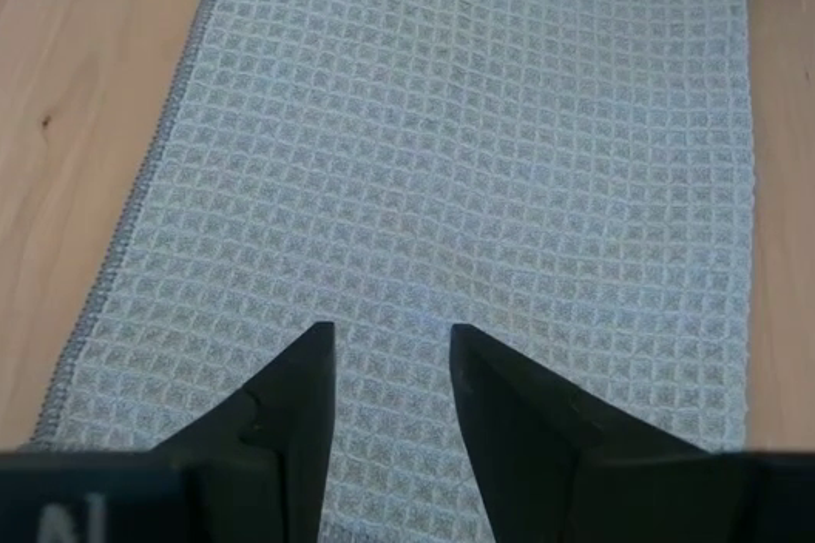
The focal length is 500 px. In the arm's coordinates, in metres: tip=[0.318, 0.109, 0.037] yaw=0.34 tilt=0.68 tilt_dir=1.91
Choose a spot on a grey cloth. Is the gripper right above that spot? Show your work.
Grey cloth: at (446, 156)
Spot straight below the gripper: (389, 373)
Gap right in the picture ≈ 0.022 m
Gap up in the picture ≈ 0.074 m
Picture right, in the arm's axes = (cos(yaw), sin(yaw)) = (cos(0.34), sin(0.34)) = (0.943, 0.333)
Picture up, in the arm's axes = (-sin(yaw), cos(yaw)) = (-0.333, 0.943)
Move = gap right × picture right + gap up × picture up = 0.022 × (0.943, 0.333) + 0.074 × (-0.333, 0.943) = (-0.004, 0.077) m
Goal = tip + move = (0.318, 0.109) + (-0.004, 0.077) = (0.314, 0.186) m
Distance to move = √((-0.004)² + 0.077²) = 0.077 m
Lined up (within 0.02 m)? 0.077 ≥ 0.02, so no
